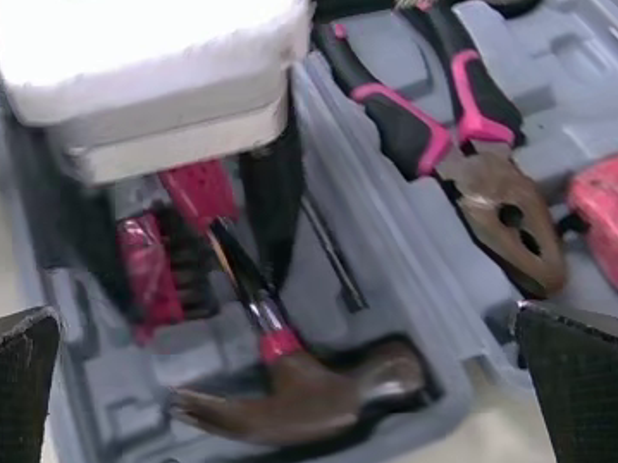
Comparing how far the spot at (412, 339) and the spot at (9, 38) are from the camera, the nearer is the spot at (9, 38).
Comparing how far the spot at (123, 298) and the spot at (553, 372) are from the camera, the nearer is the spot at (553, 372).
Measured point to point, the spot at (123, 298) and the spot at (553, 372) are 6 inches apart.
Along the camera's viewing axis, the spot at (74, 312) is 9 inches out.
